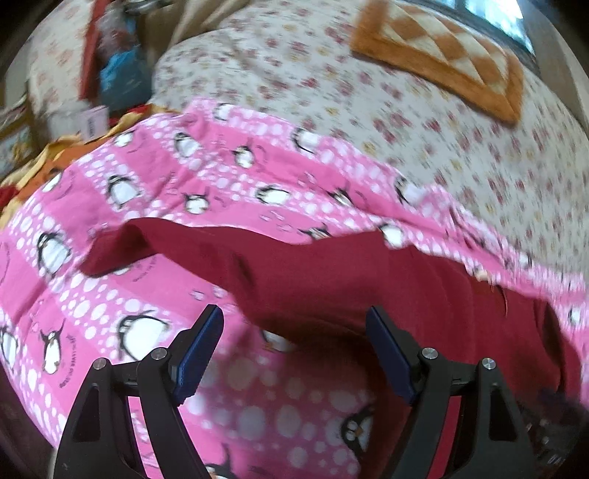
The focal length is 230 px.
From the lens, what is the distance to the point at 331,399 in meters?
0.13

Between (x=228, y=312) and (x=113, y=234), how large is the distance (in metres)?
0.13

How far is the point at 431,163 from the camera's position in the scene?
32.9 cm

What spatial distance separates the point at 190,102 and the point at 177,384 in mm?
584

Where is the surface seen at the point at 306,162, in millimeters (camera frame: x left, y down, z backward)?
(-20, -141, -360)

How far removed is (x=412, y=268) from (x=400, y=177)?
6.46 inches

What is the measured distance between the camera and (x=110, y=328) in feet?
0.44

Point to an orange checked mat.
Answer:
(442,55)

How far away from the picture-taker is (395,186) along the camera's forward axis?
0.32 m

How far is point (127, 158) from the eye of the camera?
25.3 cm

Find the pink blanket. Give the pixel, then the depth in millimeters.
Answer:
(110, 295), 160 millimeters

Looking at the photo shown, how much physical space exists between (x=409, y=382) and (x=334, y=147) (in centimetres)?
35.3

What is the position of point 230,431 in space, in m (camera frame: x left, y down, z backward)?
(0.040, 0.115, -0.103)

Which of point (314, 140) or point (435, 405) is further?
point (314, 140)

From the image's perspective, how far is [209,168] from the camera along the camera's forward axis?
0.34m

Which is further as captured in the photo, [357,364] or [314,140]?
[314,140]

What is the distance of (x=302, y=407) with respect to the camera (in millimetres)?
122

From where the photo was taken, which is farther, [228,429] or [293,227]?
[293,227]

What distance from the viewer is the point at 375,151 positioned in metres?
0.35
